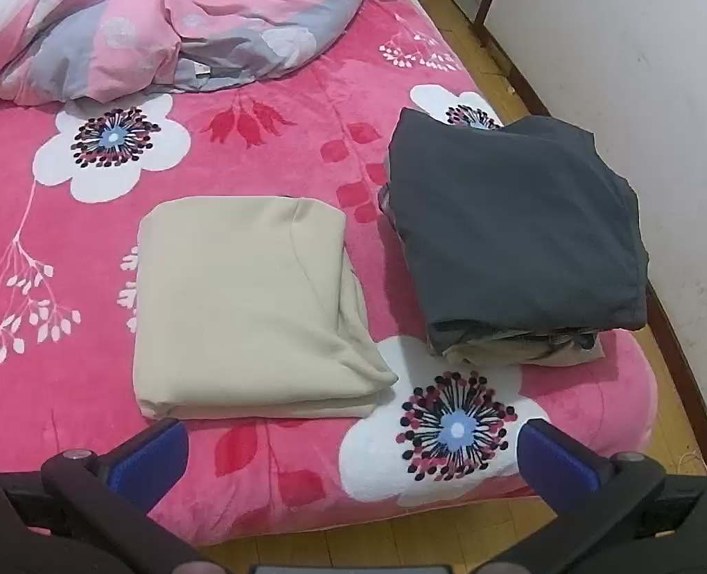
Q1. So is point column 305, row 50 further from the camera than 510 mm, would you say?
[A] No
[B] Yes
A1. [B]

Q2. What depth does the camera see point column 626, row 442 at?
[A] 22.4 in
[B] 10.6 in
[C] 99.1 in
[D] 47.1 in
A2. [A]

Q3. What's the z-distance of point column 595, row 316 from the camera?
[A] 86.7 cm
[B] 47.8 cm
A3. [B]

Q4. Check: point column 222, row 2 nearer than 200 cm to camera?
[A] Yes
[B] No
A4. [A]

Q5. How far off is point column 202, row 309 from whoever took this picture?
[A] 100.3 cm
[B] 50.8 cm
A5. [B]

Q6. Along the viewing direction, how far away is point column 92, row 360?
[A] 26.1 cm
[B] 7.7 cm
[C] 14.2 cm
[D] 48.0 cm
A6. [D]

